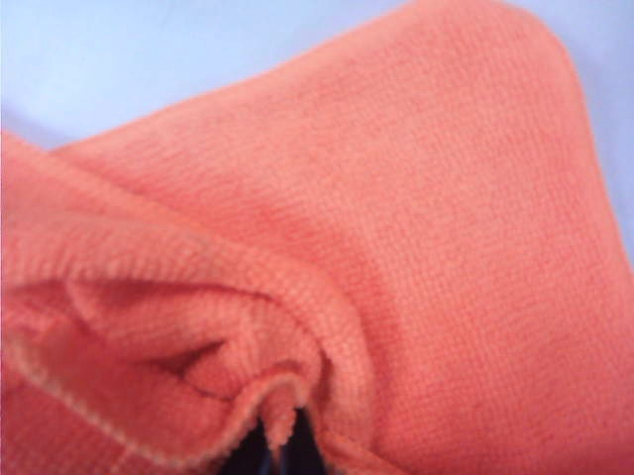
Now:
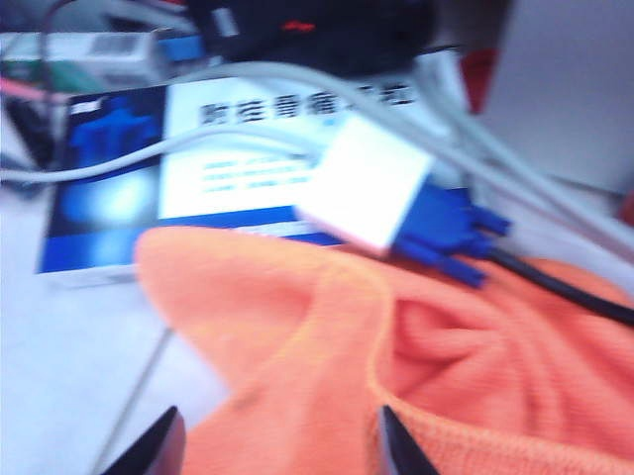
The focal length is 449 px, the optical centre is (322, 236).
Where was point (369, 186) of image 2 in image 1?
out of view
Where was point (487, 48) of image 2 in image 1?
out of view
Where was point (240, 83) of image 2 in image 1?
out of view
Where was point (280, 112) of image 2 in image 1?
out of view
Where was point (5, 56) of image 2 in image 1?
out of view
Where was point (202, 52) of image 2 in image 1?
out of view
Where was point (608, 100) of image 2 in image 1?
out of view
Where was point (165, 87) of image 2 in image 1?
out of view
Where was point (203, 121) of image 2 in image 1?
out of view
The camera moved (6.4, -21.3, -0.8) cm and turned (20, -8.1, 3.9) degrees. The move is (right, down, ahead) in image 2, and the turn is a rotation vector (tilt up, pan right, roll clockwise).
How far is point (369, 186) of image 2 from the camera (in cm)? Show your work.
In image 1: out of view, so can't triangulate
Estimated depth: about 17.6 cm
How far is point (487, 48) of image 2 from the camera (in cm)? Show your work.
In image 1: out of view, so can't triangulate
Estimated depth: about 20.8 cm
